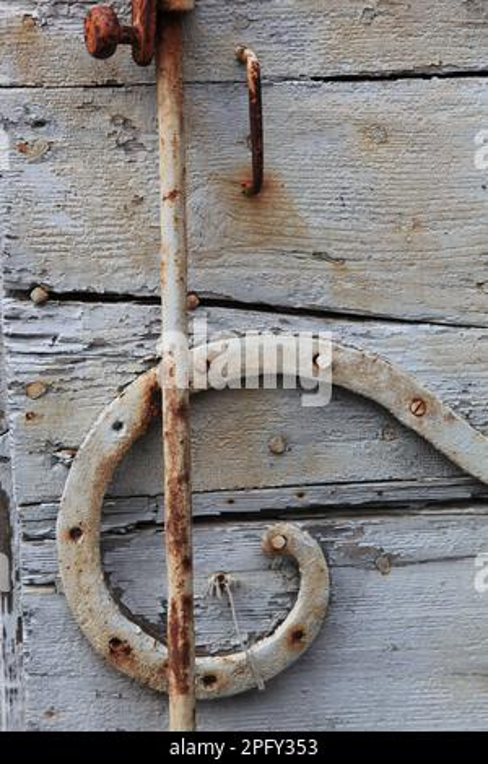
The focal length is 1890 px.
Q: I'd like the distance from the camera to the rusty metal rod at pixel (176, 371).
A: 1.107m
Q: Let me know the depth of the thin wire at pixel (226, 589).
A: 1.191m
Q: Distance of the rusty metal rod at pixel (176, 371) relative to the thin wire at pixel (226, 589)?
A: 0.163m
